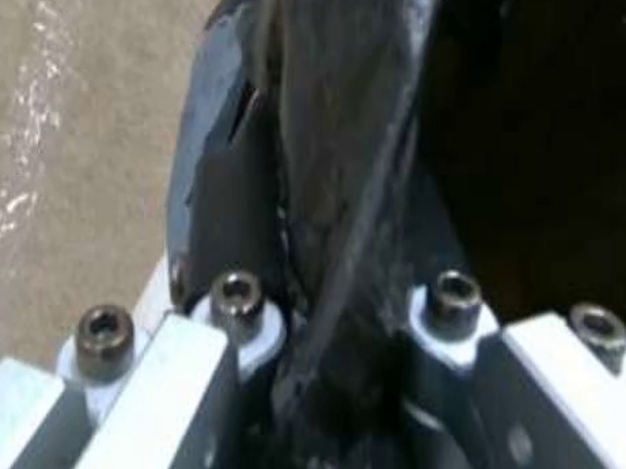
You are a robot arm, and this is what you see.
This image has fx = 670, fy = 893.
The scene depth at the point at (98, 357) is 9 centimetres.
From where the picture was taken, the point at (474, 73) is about 19 centimetres away.
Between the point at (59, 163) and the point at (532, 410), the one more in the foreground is the point at (532, 410).
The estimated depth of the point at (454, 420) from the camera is 10 centimetres.
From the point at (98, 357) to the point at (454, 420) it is 5 centimetres.
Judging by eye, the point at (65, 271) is 54 centimetres from the camera.
